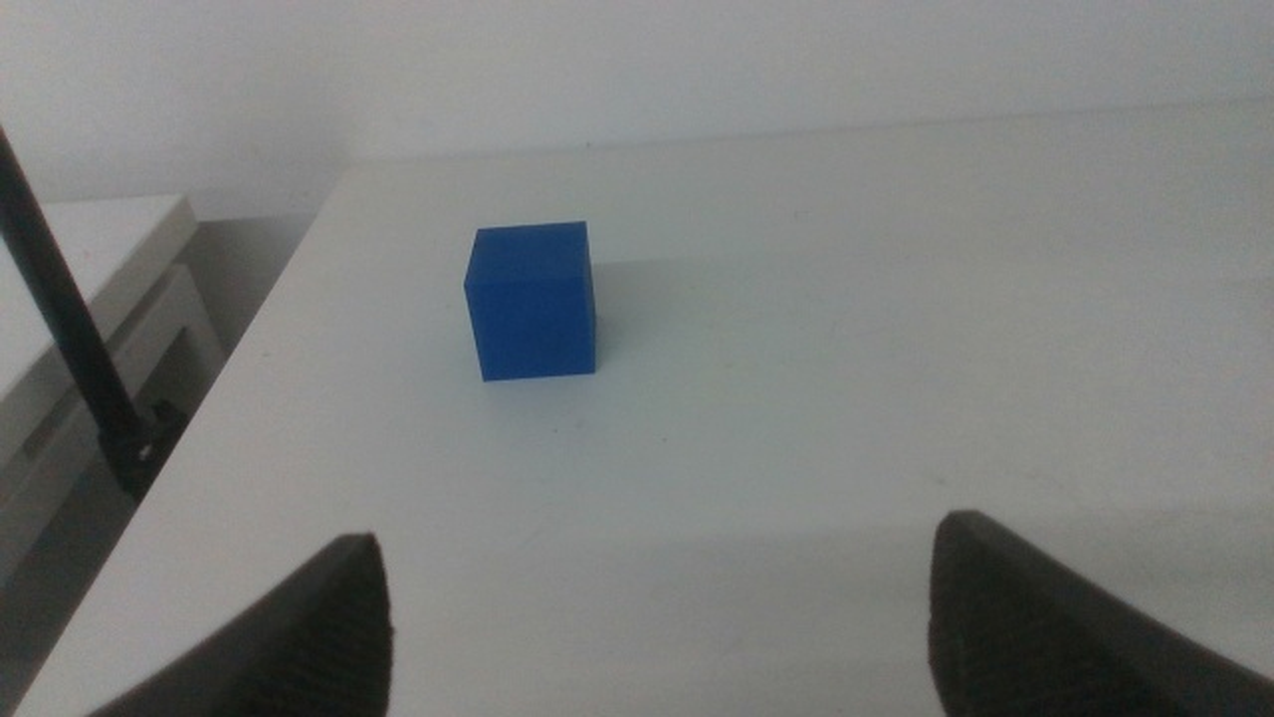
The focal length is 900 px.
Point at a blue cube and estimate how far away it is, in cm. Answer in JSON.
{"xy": [532, 299], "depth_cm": 37.2}
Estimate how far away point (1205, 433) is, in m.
0.335
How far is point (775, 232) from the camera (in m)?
0.501
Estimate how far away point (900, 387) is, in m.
0.373
